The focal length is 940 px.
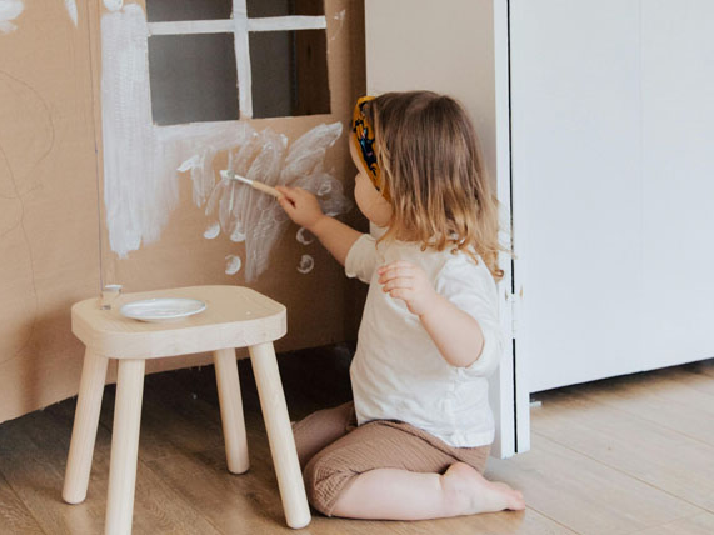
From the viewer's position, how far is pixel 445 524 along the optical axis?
1.05 m

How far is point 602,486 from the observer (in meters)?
1.14

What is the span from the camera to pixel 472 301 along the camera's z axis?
42.7 inches

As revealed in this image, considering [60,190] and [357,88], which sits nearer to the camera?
[60,190]

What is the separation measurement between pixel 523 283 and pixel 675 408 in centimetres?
38

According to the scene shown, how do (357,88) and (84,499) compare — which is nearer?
(84,499)

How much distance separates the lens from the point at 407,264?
3.32 ft

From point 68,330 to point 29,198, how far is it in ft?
0.59

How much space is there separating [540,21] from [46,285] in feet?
2.44

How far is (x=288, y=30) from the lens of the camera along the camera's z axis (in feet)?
4.57

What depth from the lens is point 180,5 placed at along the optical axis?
52.5 inches

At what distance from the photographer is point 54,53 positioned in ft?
3.73

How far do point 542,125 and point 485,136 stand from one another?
0.65ft

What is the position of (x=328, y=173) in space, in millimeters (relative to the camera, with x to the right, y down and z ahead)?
(-42, -139, 1378)

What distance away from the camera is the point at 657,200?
1.46 m

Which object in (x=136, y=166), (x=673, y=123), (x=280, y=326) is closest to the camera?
(x=280, y=326)

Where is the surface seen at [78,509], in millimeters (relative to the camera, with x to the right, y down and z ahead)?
(-329, 286, 1102)

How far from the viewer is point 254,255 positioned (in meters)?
1.34

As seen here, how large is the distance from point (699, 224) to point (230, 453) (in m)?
0.84

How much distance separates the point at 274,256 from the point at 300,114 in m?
0.25

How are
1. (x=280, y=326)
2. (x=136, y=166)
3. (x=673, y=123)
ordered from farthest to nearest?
1. (x=673, y=123)
2. (x=136, y=166)
3. (x=280, y=326)

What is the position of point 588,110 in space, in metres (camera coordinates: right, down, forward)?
(0.33, -0.23, 1.36)

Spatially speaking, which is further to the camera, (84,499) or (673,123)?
(673,123)
